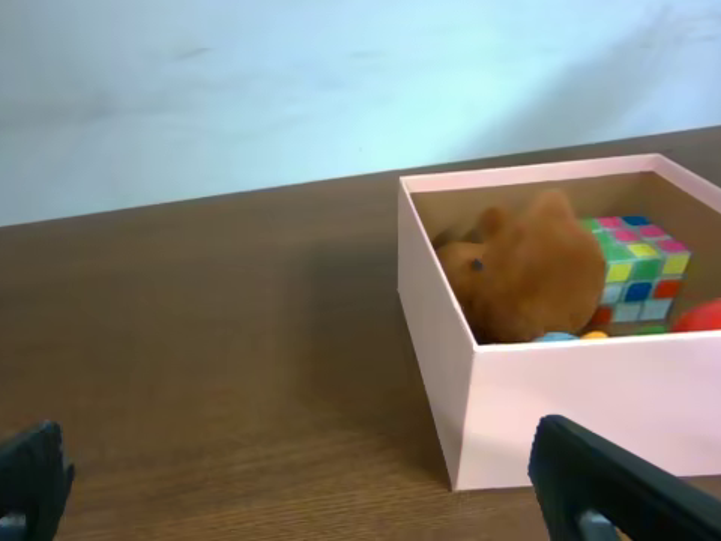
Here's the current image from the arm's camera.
forward gap from the gripper tips along the gripper's axis to the brown plush toy (cm): 19
the pastel puzzle cube ahead of fingertips along the tool axis (cm): 22
required lateral move for the pastel puzzle cube: right
side offset from the fingertips to the brown plush toy (cm): 13 right
